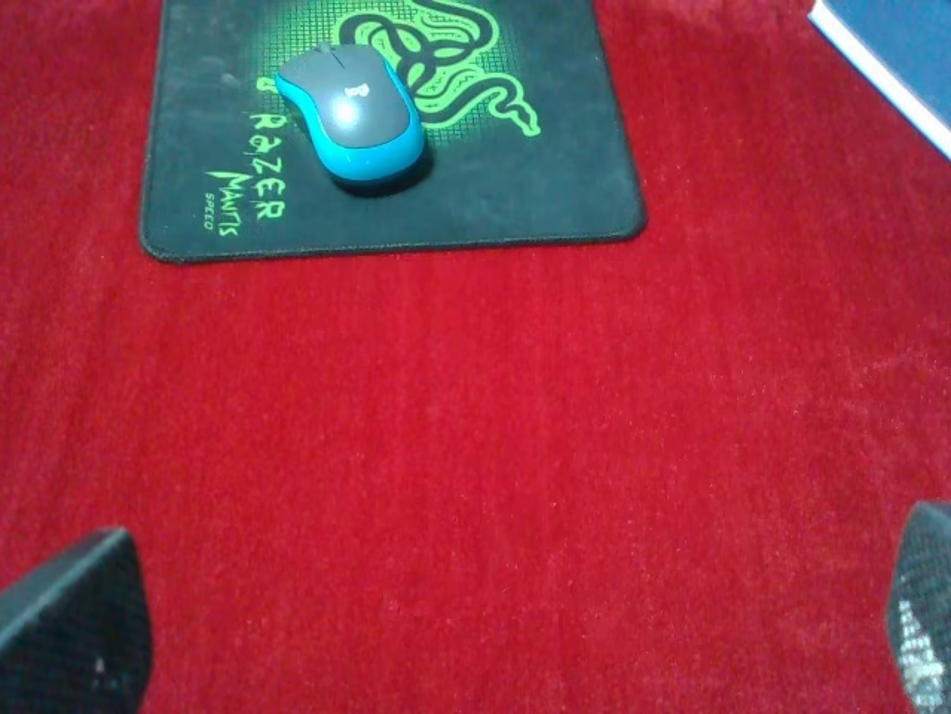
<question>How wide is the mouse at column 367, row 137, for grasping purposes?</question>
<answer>5.4 cm.</answer>
